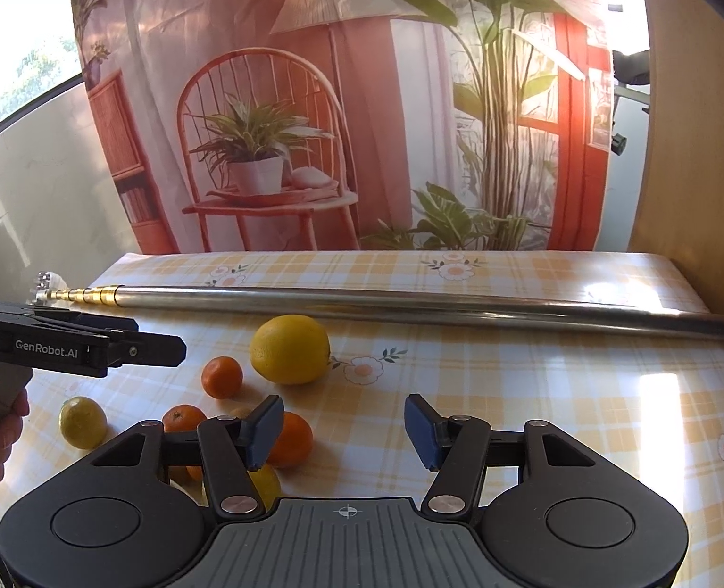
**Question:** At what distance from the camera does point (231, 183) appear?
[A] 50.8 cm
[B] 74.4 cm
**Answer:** [B]

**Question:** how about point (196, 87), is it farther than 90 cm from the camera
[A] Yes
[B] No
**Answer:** [B]

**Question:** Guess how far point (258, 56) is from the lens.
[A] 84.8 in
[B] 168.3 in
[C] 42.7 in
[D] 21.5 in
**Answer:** [D]

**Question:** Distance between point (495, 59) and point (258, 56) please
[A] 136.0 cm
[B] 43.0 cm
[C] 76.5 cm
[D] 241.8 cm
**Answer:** [B]

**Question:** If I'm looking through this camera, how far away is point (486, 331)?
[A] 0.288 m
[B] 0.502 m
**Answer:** [A]

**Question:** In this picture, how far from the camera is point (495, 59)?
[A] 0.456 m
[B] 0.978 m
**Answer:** [A]

